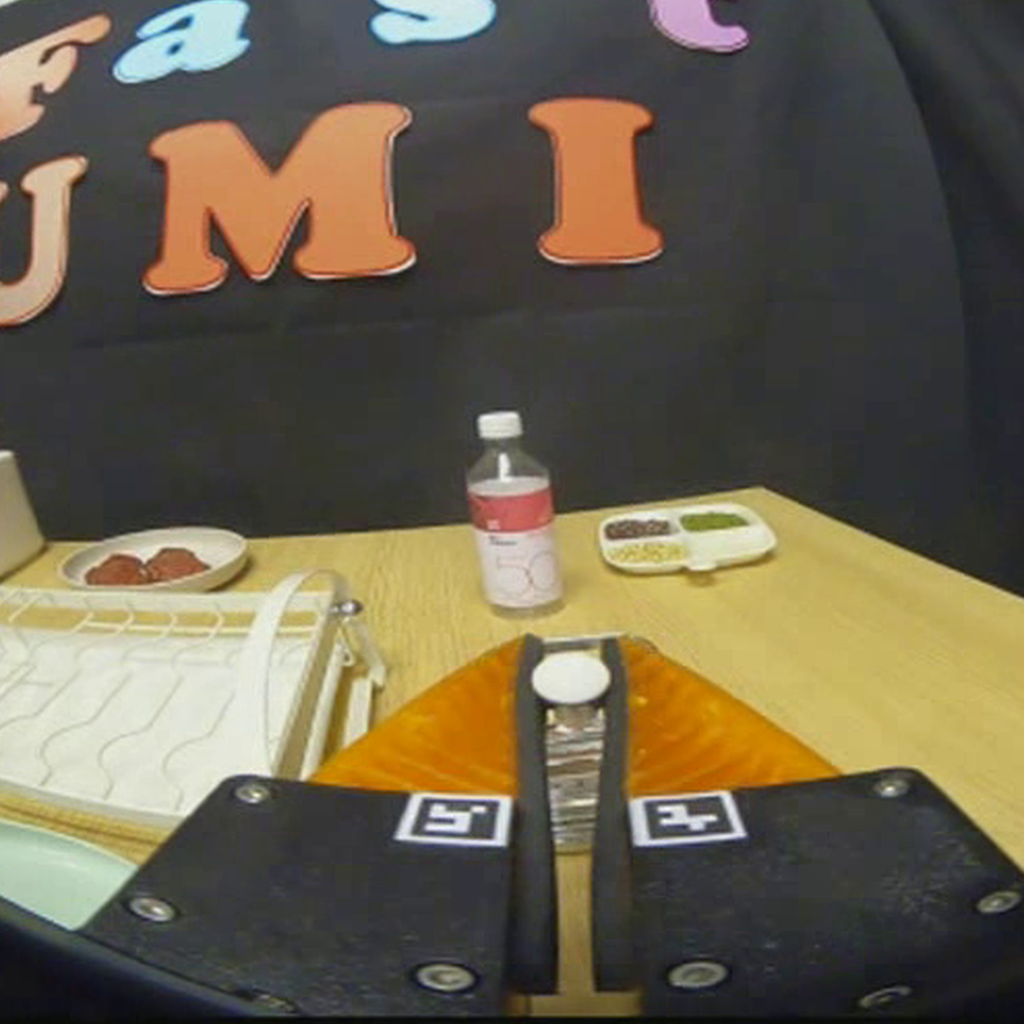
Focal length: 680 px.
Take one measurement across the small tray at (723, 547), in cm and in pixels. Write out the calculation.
Actual size ≈ 16.2 cm
Opposite edges: (598, 547), (770, 528)
Apparent size = √((770 - 598)² + (547 - 528)²) = 173 px
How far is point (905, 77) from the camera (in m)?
0.816
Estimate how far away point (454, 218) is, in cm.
77.4
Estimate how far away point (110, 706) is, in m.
0.321
